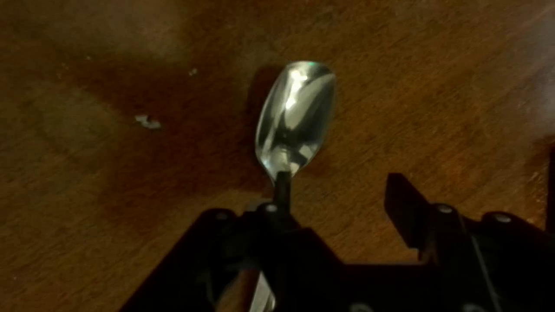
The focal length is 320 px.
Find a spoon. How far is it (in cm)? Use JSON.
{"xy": [299, 112], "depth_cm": 16.9}
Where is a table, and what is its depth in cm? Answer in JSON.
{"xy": [412, 108], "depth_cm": 20.5}
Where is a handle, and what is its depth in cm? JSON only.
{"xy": [261, 297], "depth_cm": 18.9}
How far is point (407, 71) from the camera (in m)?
0.198
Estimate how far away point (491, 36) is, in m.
0.219
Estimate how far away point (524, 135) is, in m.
0.256
